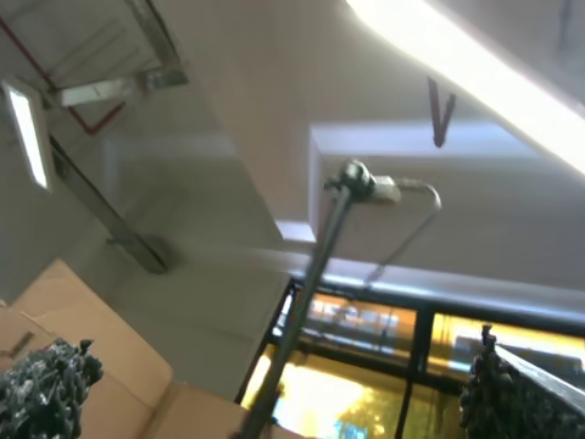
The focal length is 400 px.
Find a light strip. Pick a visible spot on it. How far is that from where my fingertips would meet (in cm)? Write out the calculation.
Where the fingertips would meet: at (280, 363), depth ≈ 9.5 cm
Light strip: at (506, 104), depth ≈ 134.7 cm
Forward = object depth − fingertip depth = 134.7 − 9.5 = 125.2 cm
Right of the fingertips ≈ 77.2 cm
Down from the fingertips ≈ -42.5 cm
Straight-line distance = √(forward² + right² + down²) = √(125.2² + 77.2² + (-42.5)²) = 153.1 cm
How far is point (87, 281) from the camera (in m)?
4.50
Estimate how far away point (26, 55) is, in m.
3.42
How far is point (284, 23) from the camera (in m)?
2.24
